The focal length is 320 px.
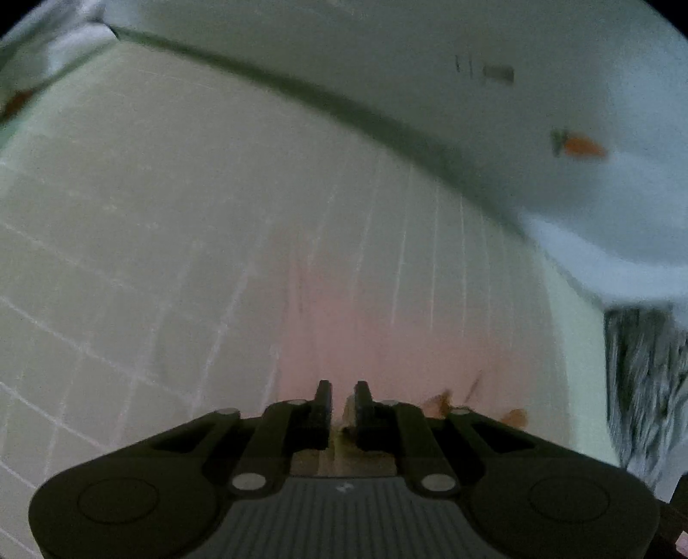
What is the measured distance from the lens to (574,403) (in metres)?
0.40

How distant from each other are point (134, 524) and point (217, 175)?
0.867 ft

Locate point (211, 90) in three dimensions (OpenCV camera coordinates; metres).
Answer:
(-0.154, -0.251, 0.274)

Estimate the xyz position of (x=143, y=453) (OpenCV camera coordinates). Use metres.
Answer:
(-0.051, 0.035, 0.062)

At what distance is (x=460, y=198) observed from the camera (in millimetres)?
361

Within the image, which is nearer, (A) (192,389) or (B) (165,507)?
(B) (165,507)

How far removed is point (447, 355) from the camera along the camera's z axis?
0.29m

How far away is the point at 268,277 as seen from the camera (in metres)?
0.23

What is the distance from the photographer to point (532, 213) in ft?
1.12

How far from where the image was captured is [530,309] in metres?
0.41

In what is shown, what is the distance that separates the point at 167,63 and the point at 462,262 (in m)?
0.44

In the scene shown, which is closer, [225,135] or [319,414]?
[319,414]

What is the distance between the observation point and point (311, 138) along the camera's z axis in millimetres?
315

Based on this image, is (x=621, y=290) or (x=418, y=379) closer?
(x=418, y=379)

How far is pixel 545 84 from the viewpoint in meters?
0.18

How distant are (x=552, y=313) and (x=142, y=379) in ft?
1.79

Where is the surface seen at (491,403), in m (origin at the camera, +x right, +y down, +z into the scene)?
(0.146, 0.093, 0.297)

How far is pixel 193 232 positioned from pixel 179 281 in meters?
0.04

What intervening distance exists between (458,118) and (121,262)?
30.3 cm

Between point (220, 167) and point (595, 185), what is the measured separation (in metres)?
0.39

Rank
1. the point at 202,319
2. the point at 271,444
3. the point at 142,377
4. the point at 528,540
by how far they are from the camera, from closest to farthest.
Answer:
the point at 528,540, the point at 271,444, the point at 142,377, the point at 202,319

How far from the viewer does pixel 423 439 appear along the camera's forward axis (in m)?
0.08

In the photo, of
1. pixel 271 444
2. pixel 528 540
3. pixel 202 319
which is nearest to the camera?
pixel 528 540
